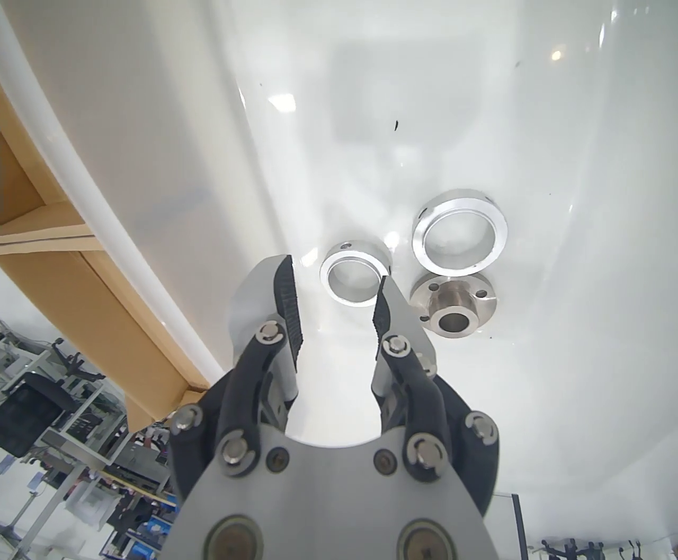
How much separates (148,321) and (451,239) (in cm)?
35.3

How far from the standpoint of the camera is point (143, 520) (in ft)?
9.574

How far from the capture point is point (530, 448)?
0.301m

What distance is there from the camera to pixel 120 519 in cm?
264.4

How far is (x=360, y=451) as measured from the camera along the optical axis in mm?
60

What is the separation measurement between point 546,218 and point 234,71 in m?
0.186

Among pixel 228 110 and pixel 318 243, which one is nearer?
pixel 228 110

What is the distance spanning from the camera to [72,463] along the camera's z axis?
279.2 cm

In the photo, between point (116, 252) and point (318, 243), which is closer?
point (116, 252)

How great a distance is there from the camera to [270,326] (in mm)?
88

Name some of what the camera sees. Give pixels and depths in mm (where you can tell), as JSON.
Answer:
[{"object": "larger ring", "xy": [461, 230]}, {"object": "flanged hub", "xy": [455, 306], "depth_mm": 157}, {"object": "small ring", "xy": [354, 272]}]

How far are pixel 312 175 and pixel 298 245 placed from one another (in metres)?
0.051

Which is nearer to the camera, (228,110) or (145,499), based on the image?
(228,110)

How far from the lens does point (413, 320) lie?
0.334ft

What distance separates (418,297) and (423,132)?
0.101 metres

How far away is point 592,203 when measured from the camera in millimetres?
123

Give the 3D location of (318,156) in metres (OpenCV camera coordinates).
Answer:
(-0.007, -0.073, 0.143)

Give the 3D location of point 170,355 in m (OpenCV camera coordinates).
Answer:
(-0.231, 0.101, 0.357)
